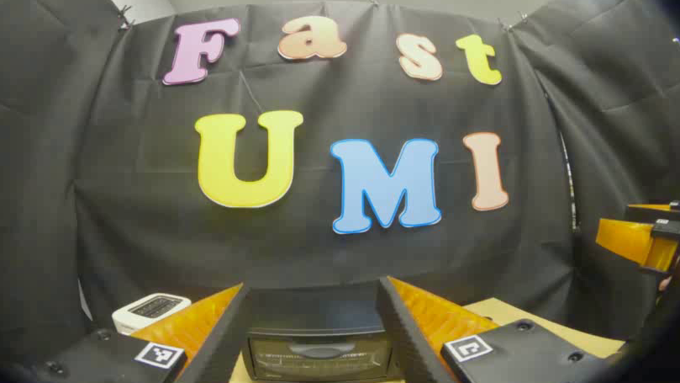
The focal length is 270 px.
Q: Guess how far pixel <474, 275> is from the lens. I need it in m.
A: approx. 0.842 m
Q: What is the depth value of pixel <286, 60> in m?
A: approx. 0.861 m
Q: Does pixel <397, 287> or pixel <234, 266> sit farther from the camera?
A: pixel <234, 266>
